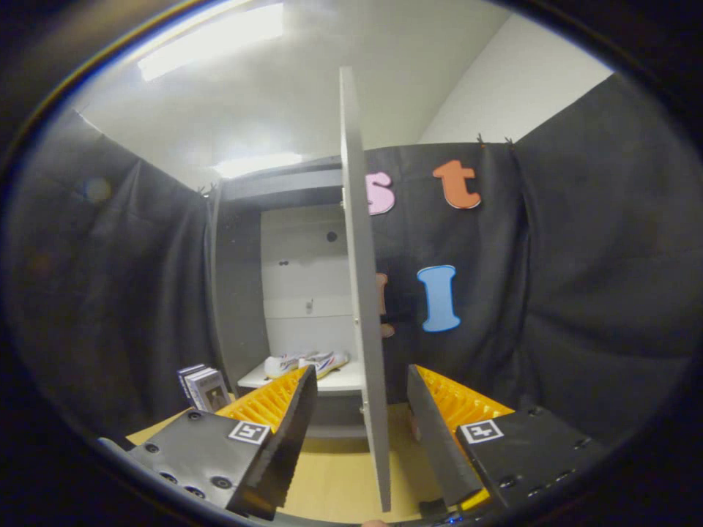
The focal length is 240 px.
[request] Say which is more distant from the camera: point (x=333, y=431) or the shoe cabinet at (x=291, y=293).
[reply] the shoe cabinet at (x=291, y=293)
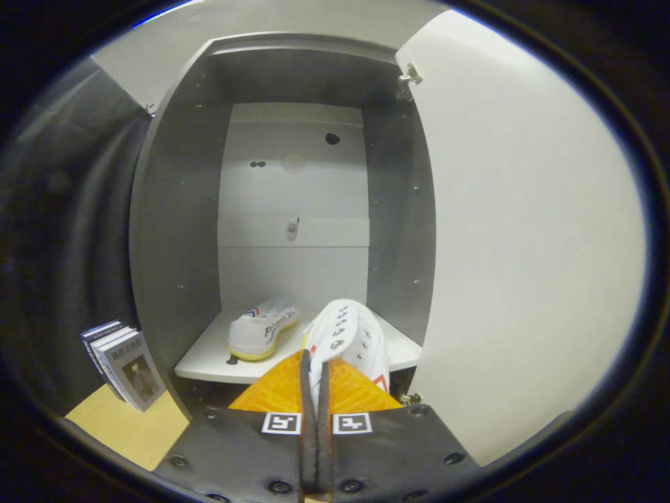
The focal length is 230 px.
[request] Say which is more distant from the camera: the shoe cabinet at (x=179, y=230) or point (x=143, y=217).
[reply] the shoe cabinet at (x=179, y=230)
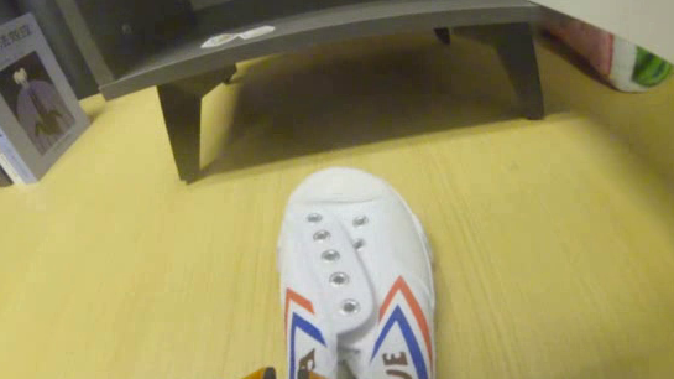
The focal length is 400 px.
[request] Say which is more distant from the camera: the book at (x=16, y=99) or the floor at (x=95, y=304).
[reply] the book
